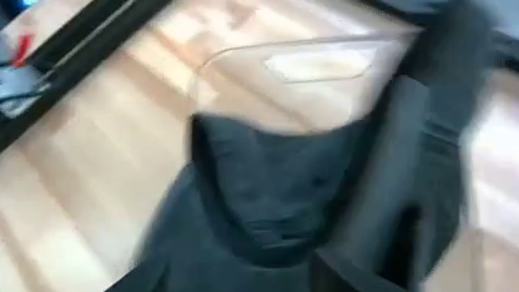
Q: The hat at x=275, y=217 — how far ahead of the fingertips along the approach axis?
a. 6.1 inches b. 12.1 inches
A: a
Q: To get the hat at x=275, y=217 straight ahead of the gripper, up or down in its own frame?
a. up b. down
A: b
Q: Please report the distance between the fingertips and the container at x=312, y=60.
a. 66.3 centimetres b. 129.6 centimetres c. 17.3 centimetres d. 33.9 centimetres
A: d
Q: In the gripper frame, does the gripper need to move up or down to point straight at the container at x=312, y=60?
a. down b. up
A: b
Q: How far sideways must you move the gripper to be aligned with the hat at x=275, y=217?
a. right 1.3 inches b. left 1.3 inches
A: a
